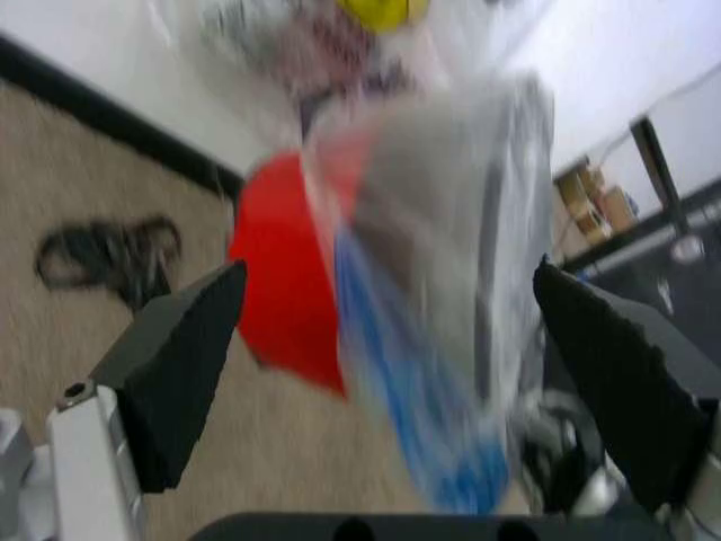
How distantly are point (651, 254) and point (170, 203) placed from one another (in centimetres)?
85.1

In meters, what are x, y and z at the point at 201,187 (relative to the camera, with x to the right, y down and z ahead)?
(-0.251, -0.100, 0.573)

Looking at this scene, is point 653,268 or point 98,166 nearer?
point 98,166

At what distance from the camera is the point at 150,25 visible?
0.409 m

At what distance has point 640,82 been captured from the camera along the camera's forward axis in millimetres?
575

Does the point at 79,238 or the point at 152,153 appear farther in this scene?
the point at 152,153

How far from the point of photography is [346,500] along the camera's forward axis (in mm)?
598

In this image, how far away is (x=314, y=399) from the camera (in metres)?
0.616

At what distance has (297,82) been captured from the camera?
16.46 inches

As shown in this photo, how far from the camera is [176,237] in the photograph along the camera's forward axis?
51.7 cm

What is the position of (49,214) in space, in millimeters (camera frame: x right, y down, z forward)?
(-353, -49, 408)

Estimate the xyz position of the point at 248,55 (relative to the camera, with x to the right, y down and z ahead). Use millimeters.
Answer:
(-119, -173, 387)

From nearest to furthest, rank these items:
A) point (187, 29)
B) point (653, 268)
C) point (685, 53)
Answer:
1. point (187, 29)
2. point (685, 53)
3. point (653, 268)

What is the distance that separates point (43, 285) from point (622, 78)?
801mm

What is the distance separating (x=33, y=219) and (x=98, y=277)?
7.6cm

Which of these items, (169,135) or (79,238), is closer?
(79,238)

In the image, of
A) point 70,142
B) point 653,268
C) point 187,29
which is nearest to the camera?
point 187,29

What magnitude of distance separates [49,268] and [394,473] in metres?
0.587

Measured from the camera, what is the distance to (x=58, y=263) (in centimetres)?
39.8

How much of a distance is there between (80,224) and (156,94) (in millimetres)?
154

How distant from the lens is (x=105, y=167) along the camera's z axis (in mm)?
471

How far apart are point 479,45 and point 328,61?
17.6 centimetres

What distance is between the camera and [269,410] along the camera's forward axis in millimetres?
546
